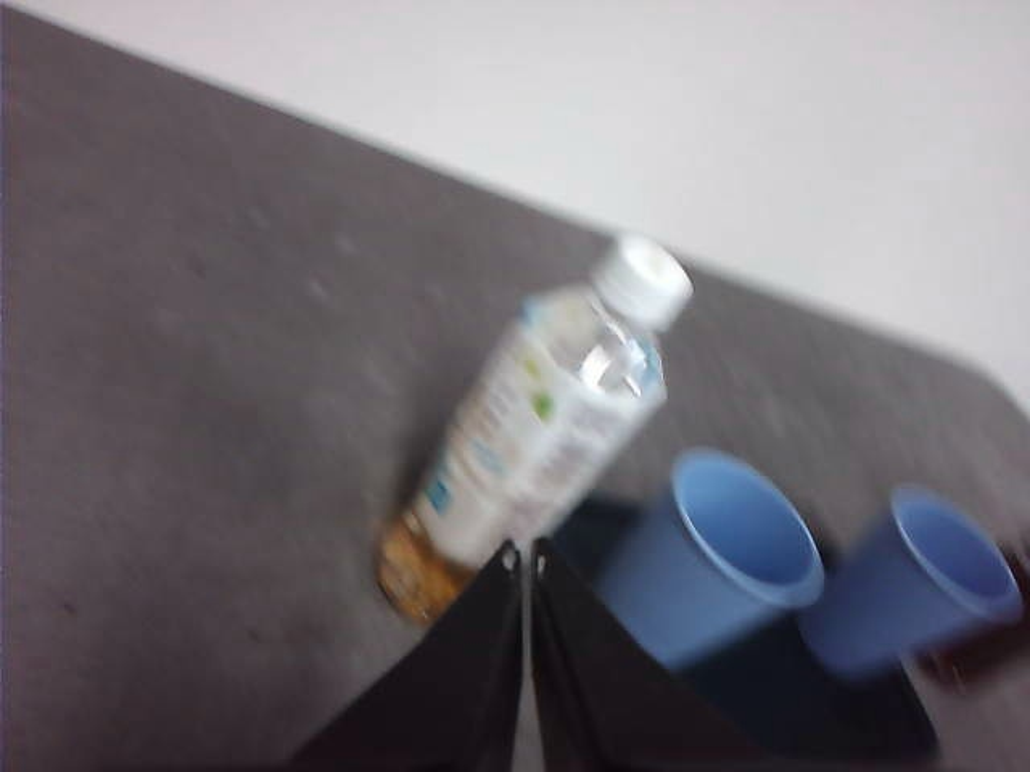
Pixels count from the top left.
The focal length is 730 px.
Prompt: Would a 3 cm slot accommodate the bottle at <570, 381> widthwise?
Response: no

